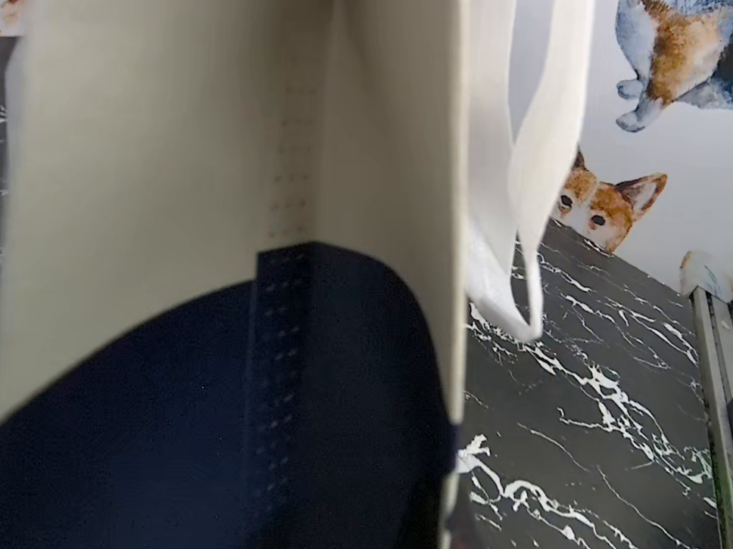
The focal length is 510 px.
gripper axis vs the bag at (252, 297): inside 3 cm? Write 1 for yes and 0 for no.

0

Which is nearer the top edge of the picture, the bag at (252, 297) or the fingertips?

the bag at (252, 297)

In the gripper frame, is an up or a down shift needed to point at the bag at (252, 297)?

up

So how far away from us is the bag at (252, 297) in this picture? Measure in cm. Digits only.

9.2

